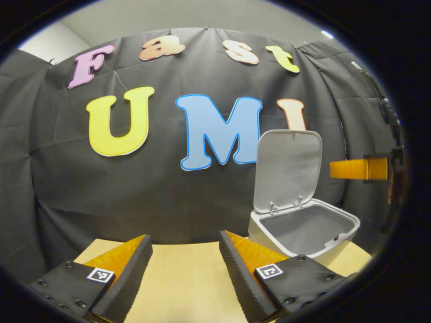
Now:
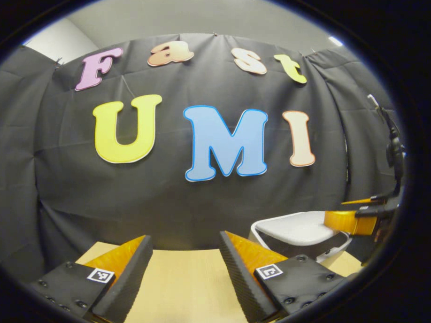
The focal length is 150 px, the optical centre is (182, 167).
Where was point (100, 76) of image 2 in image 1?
[92, 72]
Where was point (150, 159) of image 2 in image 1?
[145, 151]
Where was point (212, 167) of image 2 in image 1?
[208, 155]
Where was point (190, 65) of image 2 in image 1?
[181, 57]
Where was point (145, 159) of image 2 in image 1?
[139, 151]
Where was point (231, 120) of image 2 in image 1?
[224, 108]
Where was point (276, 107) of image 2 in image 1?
[270, 95]
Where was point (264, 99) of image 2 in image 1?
[257, 87]
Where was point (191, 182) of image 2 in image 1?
[187, 172]
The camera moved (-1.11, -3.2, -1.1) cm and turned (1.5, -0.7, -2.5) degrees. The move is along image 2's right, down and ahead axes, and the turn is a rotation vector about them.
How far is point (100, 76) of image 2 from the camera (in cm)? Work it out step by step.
Same point in image 1: (92, 72)
Lens distortion: too large to triangulate
Depth ≈ 62.8 cm
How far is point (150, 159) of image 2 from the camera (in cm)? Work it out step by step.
Same point in image 1: (145, 151)
Lens distortion: small
Without the rotation = (145, 151) rotated by (-1.5, 0.7, 2.5) degrees = (148, 153)
Shift in y = 153 − 159 = -6 px, too small to triangulate
Depth ≈ 61.6 cm
